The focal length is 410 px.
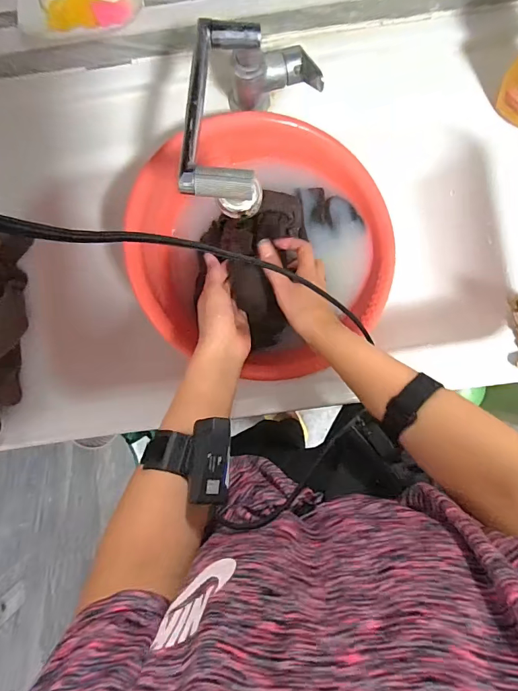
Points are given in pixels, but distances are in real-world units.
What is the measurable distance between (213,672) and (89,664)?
0.085 m

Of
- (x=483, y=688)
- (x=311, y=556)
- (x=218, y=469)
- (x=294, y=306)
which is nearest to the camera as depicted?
(x=483, y=688)

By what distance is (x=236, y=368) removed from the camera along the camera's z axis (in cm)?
42.7

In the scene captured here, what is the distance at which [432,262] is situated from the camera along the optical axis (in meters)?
0.674

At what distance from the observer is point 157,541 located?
0.346m

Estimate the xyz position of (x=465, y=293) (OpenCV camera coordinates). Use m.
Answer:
(0.331, -0.084, 0.648)

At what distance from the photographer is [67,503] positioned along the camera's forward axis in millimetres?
1278

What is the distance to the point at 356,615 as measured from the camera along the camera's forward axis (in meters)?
0.255

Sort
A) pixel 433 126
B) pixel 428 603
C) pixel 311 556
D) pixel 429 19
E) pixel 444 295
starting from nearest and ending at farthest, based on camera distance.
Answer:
pixel 428 603 → pixel 311 556 → pixel 429 19 → pixel 433 126 → pixel 444 295

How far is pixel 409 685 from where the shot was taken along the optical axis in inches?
8.03

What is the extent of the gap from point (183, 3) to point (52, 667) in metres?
0.634

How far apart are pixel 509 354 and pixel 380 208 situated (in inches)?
10.44

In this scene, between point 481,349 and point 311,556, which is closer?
point 311,556

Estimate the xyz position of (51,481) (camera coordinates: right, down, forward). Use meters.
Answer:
(-0.603, 0.392, 1.211)

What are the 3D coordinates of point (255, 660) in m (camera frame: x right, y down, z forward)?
(-0.002, 0.173, 0.235)

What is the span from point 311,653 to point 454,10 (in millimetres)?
713

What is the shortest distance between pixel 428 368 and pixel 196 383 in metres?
0.393

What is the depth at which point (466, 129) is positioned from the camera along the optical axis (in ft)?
1.849

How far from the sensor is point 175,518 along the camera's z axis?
35.8 centimetres

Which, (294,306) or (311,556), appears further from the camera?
(294,306)

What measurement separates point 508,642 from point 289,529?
6.30 inches

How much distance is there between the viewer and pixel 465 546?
0.288 m
